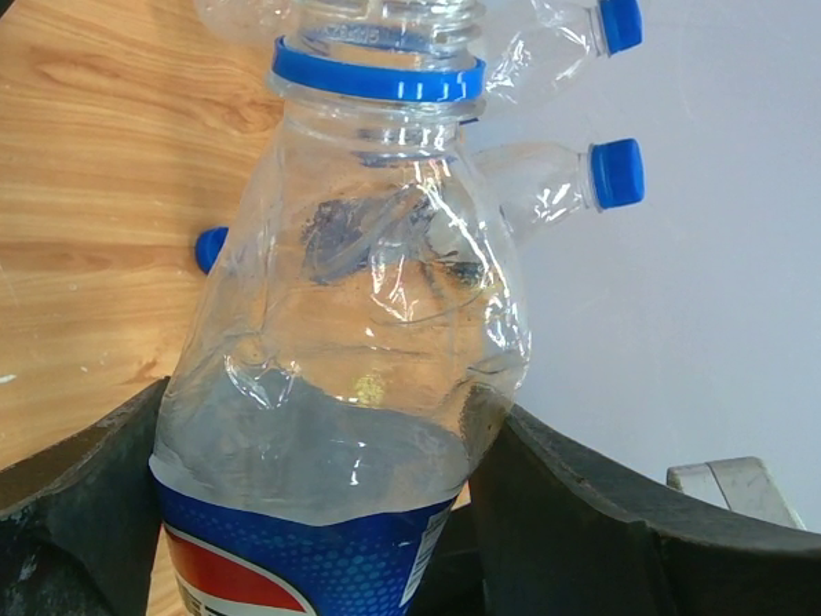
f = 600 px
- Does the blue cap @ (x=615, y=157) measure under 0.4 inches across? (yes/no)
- No.
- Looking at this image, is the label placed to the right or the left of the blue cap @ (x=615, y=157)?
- Left.
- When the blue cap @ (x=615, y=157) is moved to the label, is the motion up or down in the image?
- Down.
